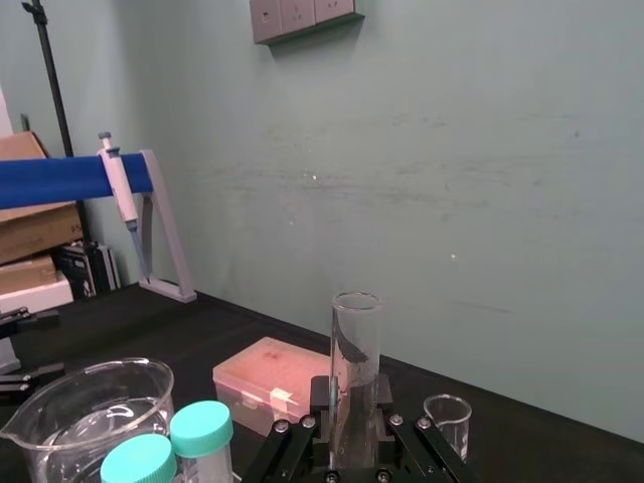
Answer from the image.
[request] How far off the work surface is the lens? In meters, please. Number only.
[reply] 0.282
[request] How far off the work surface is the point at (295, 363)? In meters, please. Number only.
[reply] 0.055
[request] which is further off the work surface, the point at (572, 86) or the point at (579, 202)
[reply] point at (572, 86)
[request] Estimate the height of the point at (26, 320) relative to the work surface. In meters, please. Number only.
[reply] 0.123
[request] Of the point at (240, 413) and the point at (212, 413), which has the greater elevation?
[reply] point at (212, 413)
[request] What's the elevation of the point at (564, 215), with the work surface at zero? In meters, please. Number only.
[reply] 0.143
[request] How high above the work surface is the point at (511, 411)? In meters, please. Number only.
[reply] 0.000
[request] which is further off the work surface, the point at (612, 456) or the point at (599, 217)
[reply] point at (599, 217)
